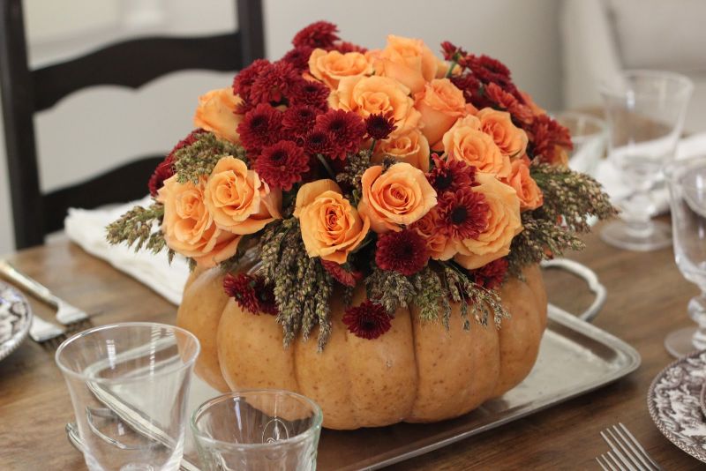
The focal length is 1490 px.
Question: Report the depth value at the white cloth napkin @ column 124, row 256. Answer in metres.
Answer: 1.382 metres, roughly.

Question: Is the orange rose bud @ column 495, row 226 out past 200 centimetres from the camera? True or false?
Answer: False.

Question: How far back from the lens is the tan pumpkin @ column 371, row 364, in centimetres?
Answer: Estimated at 100.8 centimetres.

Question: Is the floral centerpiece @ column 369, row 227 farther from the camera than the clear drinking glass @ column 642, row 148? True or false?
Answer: False.

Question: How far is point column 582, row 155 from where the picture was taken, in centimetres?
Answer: About 147.5 centimetres.

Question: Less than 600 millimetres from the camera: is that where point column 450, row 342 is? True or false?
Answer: False.

